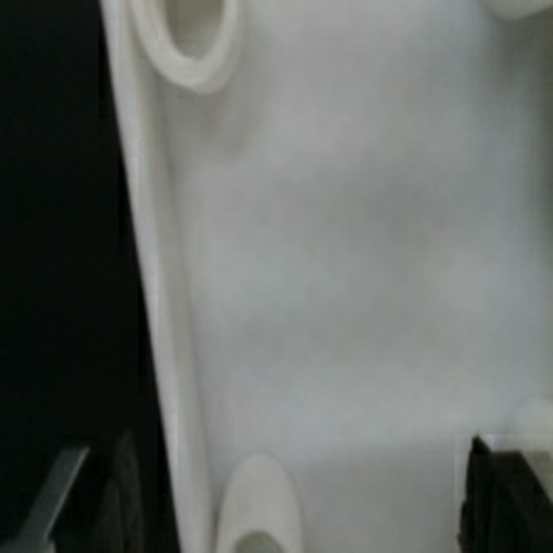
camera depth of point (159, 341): 158 mm
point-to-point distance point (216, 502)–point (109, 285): 69 mm
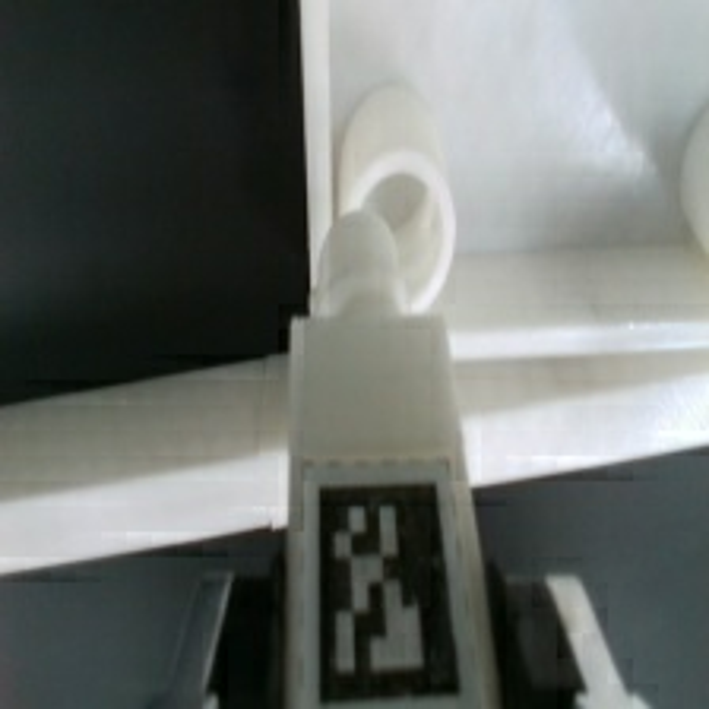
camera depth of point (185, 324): 184 mm
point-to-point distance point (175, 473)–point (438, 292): 96 mm
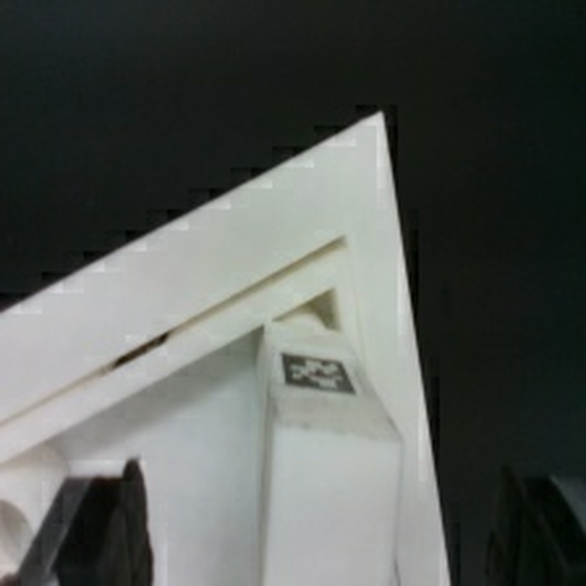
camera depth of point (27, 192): 166 mm
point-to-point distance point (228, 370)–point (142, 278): 46 mm
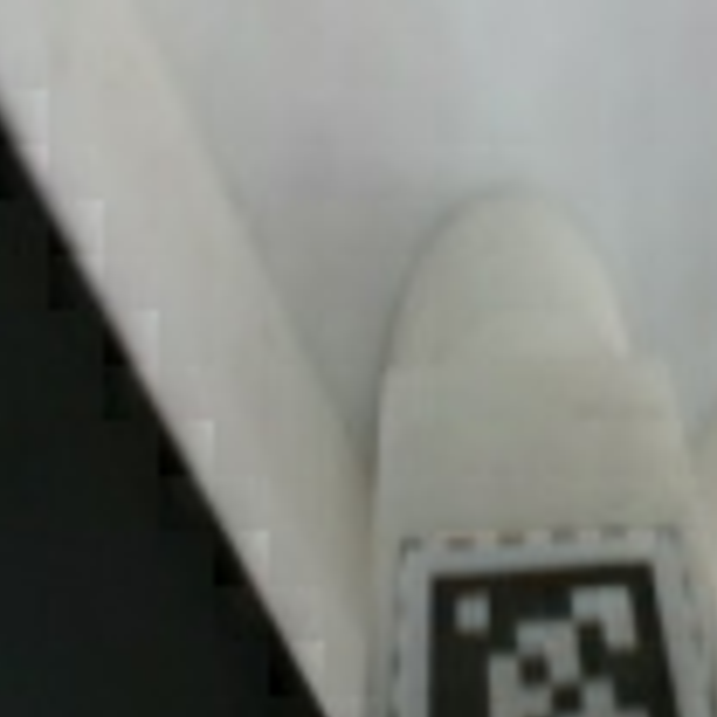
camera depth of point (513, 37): 138 mm
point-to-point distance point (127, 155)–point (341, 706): 43 mm
